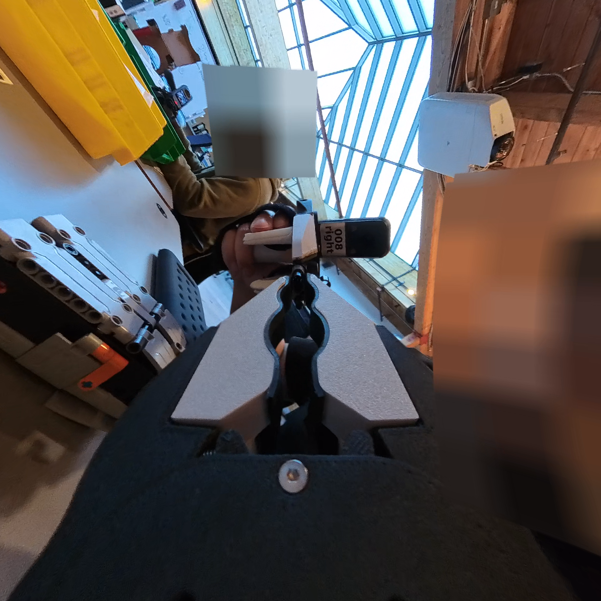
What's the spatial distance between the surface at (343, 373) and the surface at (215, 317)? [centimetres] 336.9 cm
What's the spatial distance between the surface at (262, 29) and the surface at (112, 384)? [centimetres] 720.4 cm
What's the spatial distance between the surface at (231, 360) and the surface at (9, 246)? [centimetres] 11.2 cm
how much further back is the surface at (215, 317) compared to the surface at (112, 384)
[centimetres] 311.2 cm
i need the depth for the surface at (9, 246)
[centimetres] 10.6 cm
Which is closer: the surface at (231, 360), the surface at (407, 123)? the surface at (231, 360)
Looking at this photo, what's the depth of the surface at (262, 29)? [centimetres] 492.9 cm
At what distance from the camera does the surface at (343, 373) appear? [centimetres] 7.6 cm
